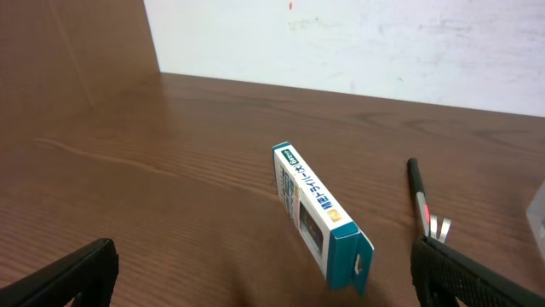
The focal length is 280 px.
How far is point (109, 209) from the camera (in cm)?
33.3
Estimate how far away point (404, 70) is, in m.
0.54
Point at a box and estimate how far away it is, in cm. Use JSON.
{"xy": [339, 244], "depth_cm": 20.7}
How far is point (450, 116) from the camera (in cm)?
51.6
